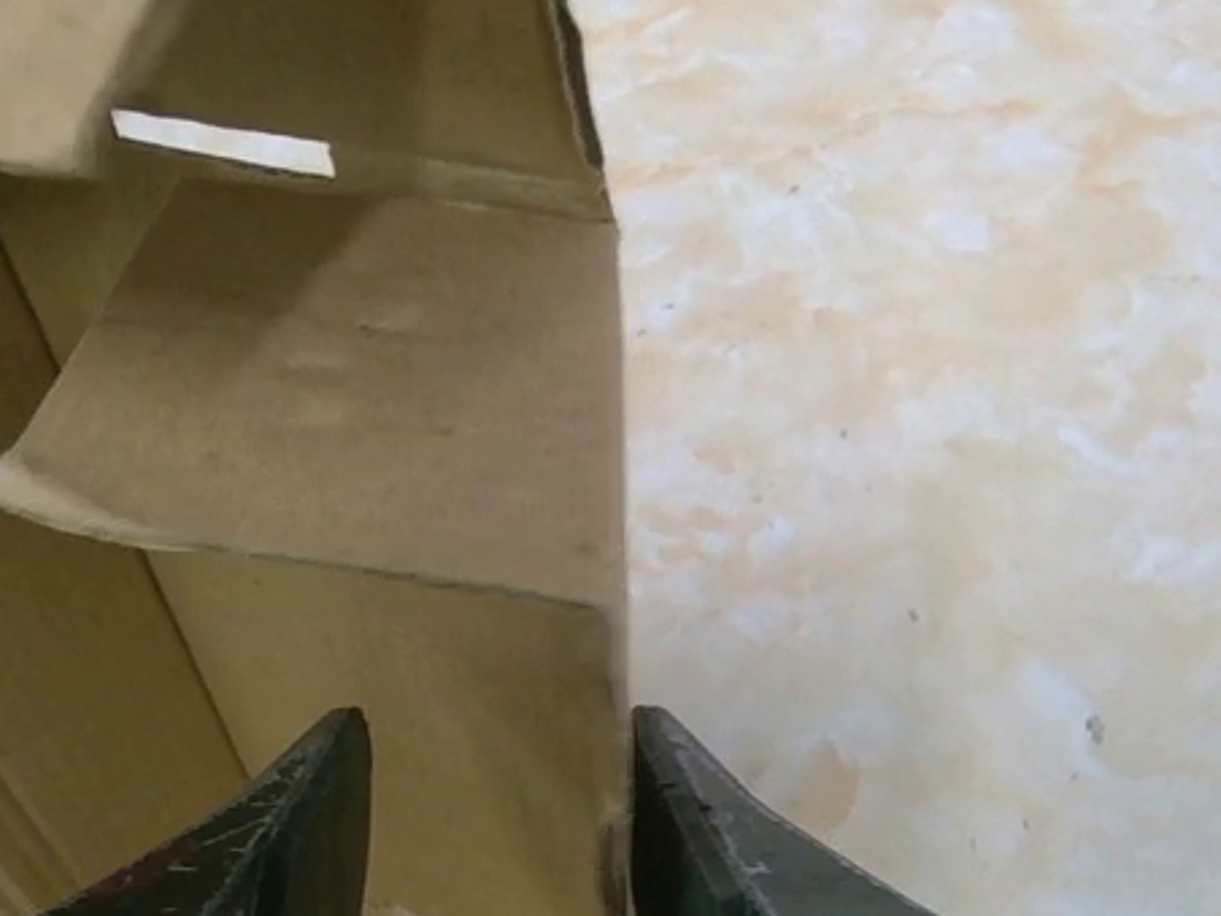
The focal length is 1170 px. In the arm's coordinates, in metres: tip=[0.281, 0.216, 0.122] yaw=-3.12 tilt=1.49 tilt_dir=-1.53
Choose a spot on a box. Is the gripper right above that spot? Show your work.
Box: pixel (325, 422)
Where the gripper would land: (499, 733)
Offset right in the picture ≈ -0.001 m
Offset up in the picture ≈ 0.002 m
Picture right, in the arm's axes = (cos(yaw), sin(yaw)) = (cos(-3.12), sin(-3.12)) = (-1.000, -0.022)
Picture up, in the arm's axes = (-sin(yaw), cos(yaw)) = (0.022, -1.000)
Move = offset right × picture right + offset up × picture up = -0.001 × (-1.000, -0.022) + 0.002 × (0.022, -1.000) = (0.001, -0.002) m
Target = tip + move = (0.281, 0.216) + (0.001, -0.002) = (0.282, 0.214) m
Distance to move = √(0.001² + (-0.002)²) = 0.002 m
Lined up (within 0.02 m)? 0.002 < 0.02, so yes
